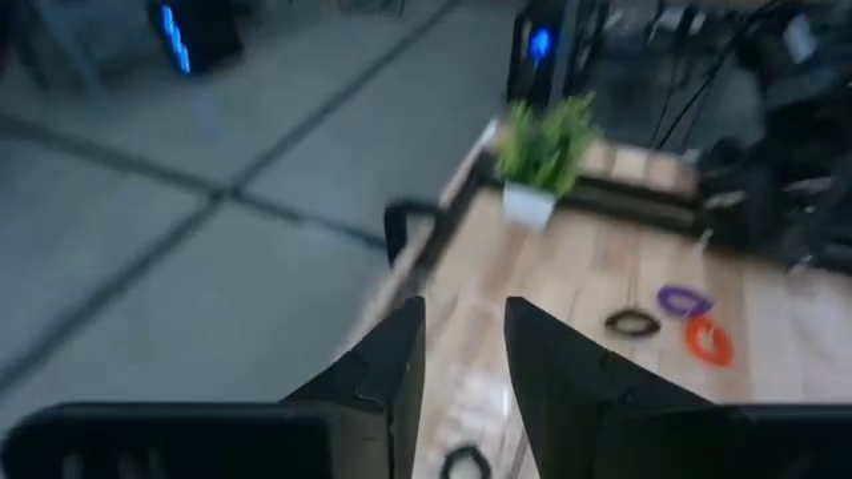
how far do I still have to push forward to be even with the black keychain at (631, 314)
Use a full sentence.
In the pointing direction, the distance still to close between the jaws and the black keychain at (631, 314) is 0.336 meters.
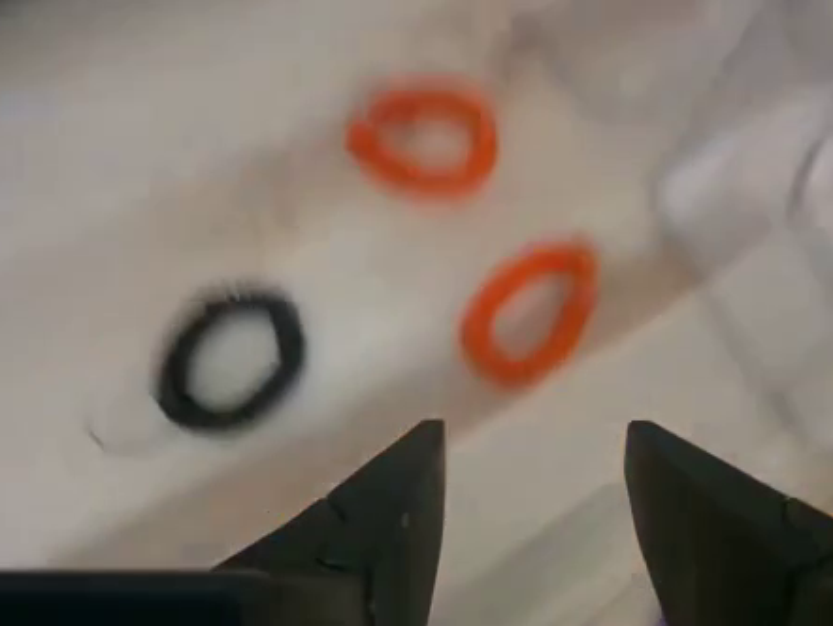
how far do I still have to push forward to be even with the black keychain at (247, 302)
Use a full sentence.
In the pointing direction, the distance still to close between the jaws and the black keychain at (247, 302) is 0.105 meters.
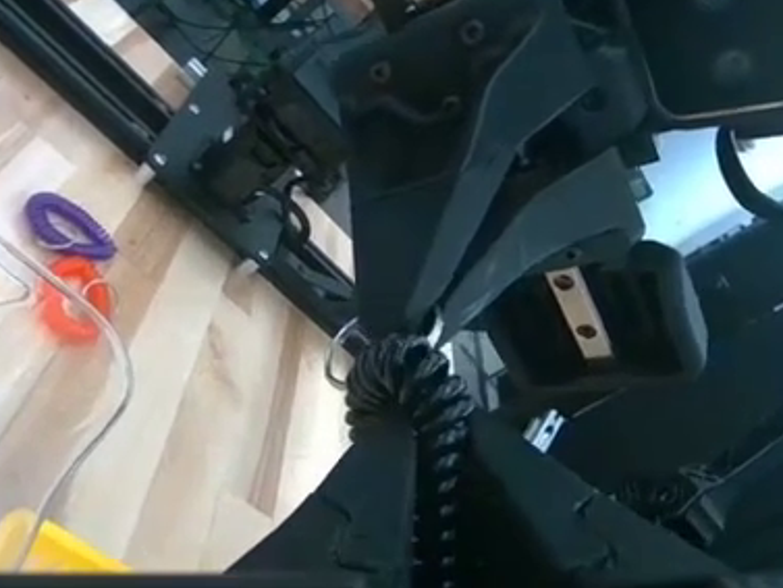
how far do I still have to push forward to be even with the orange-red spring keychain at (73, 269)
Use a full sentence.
In the pointing direction, the distance still to close between the jaws and the orange-red spring keychain at (73, 269) is 0.293 meters.
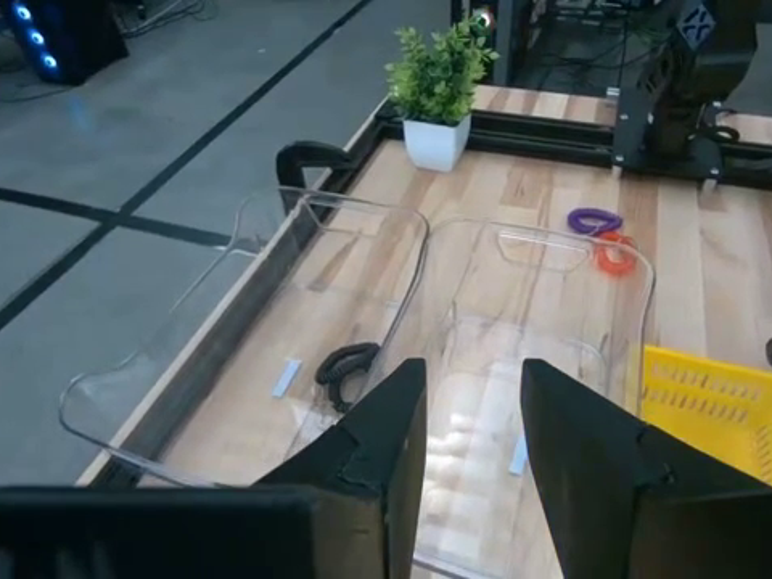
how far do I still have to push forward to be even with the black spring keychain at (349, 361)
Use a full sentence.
In the pointing direction, the distance still to close between the jaws and the black spring keychain at (349, 361) is 0.301 meters.
